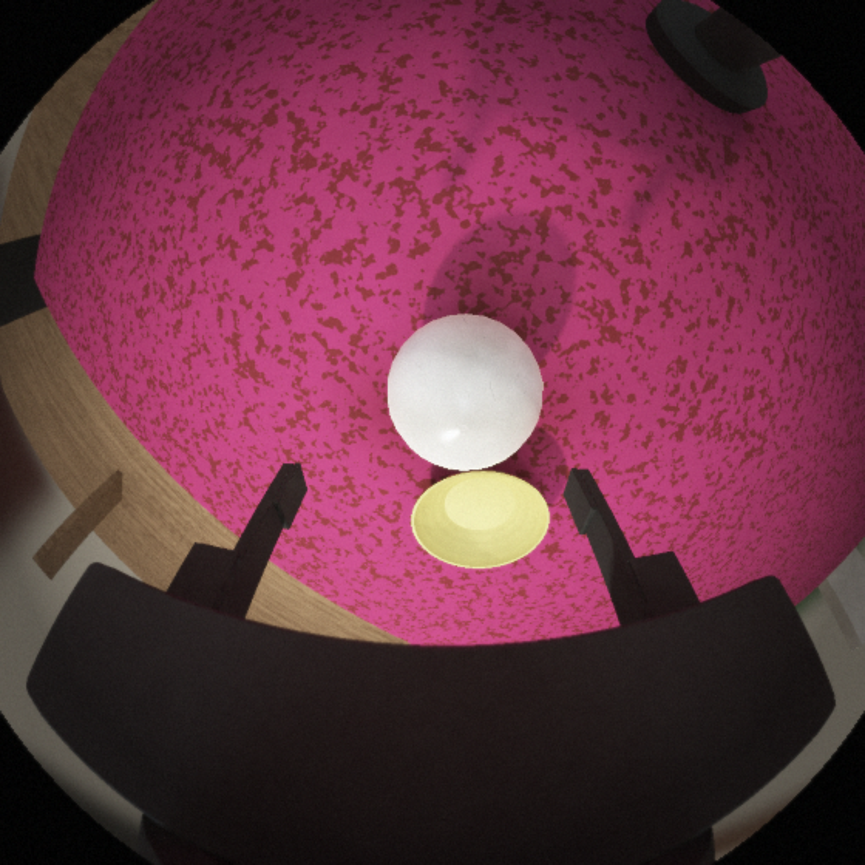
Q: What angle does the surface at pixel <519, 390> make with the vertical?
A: 47°.
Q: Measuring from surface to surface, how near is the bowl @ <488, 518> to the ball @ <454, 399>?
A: 0.018m.
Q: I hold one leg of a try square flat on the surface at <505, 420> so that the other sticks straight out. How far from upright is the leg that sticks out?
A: 26°.
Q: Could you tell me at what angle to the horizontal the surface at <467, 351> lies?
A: 48°.
